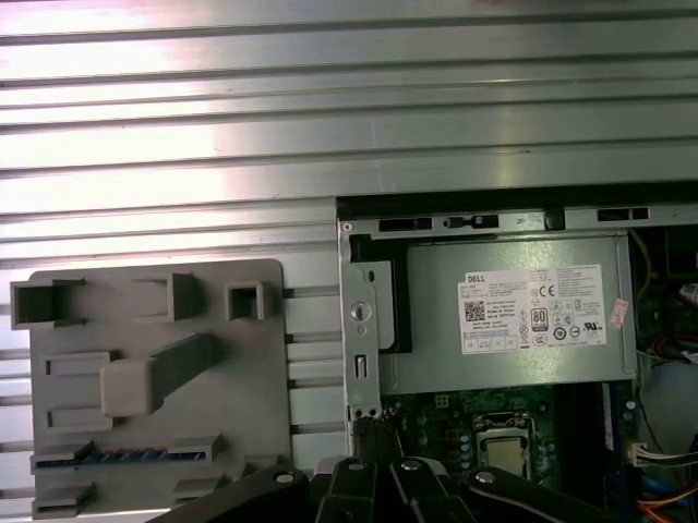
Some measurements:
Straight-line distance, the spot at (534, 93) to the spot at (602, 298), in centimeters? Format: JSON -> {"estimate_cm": 24.3}
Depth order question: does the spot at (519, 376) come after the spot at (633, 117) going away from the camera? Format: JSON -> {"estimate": false}
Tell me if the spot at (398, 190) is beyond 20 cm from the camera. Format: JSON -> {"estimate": true}
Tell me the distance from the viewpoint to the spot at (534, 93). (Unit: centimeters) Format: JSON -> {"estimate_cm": 39.0}
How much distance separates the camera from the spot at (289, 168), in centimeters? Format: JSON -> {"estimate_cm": 38.4}
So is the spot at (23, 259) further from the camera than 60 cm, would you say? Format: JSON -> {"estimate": false}
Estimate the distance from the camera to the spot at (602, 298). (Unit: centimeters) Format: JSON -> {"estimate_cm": 22.6}
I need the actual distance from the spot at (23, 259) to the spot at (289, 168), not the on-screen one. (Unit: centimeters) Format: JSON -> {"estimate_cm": 25.0}
